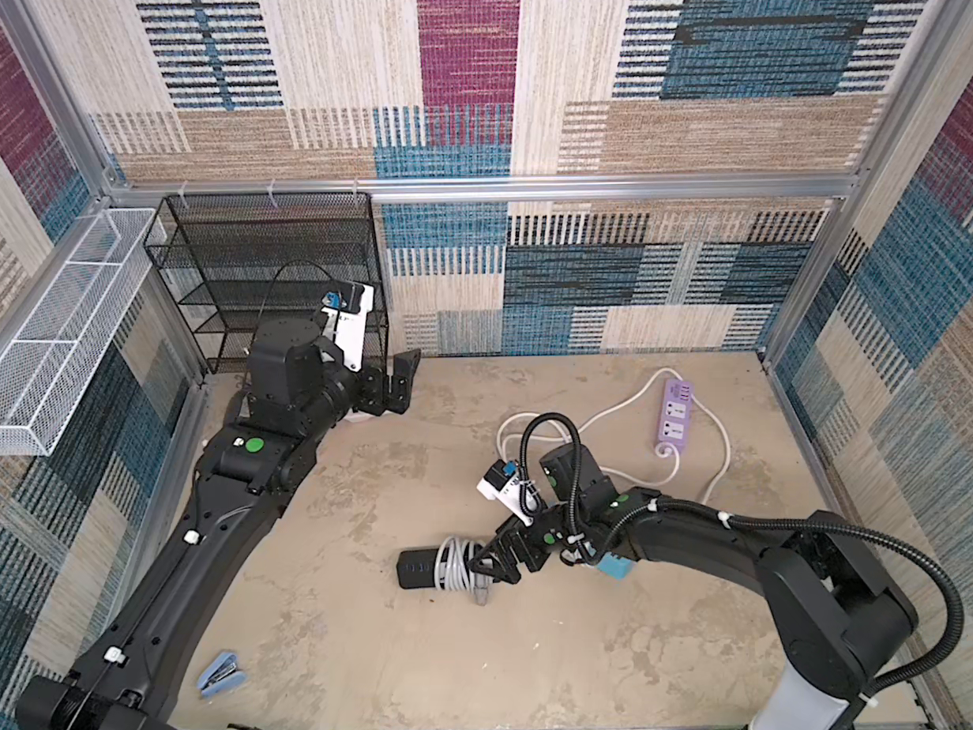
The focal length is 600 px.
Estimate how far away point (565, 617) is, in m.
0.898
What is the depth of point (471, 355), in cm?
126.1
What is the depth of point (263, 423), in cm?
55.8
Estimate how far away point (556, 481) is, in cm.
75.9
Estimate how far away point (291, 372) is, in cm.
53.2
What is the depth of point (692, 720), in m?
0.807
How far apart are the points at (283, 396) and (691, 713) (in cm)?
68.8
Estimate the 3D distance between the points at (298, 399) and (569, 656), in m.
0.563
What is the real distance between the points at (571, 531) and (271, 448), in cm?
37.2
